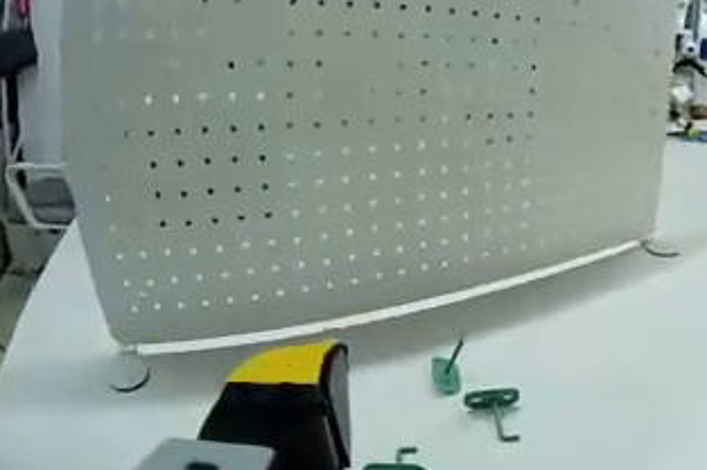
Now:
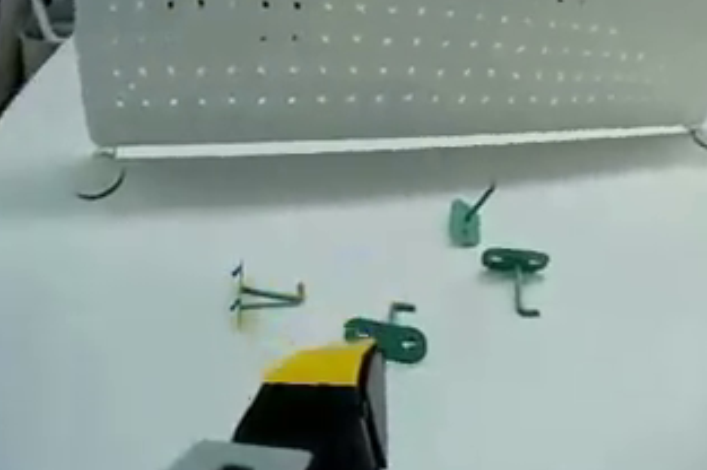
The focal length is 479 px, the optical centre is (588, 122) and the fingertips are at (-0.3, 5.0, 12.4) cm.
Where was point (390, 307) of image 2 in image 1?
[397, 452]
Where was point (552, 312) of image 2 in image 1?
[533, 436]
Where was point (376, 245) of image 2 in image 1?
[373, 404]
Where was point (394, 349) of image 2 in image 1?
out of view
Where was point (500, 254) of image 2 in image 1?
[478, 395]
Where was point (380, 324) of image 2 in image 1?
[390, 465]
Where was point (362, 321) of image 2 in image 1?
[375, 466]
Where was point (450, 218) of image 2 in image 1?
[432, 372]
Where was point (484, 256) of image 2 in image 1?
[466, 399]
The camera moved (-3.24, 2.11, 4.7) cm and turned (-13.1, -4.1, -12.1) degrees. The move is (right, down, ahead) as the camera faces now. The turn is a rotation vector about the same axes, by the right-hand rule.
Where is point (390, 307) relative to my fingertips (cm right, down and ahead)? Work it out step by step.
In image 1: (397, 452)
Lens distortion: too large to triangulate
Depth by eye ~ 24.7 cm
Right of the camera ~ -11.5 cm
Down from the camera ~ 10.8 cm
Offset = (right, down, depth) - fingertips = (-11.5, 10.8, 24.7) - (-0.3, 5.0, 12.4) = (-11.2, 5.8, 12.3) cm
Between the fingers? no
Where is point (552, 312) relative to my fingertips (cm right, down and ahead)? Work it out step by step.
In image 1: (533, 436)
Lens distortion: too large to triangulate
Depth by eye ~ 28.6 cm
Right of the camera ~ -2.3 cm
Down from the camera ~ 12.1 cm
Offset = (right, down, depth) - fingertips = (-2.3, 12.1, 28.6) - (-0.3, 5.0, 12.4) = (-2.0, 7.1, 16.2) cm
Between the fingers? no
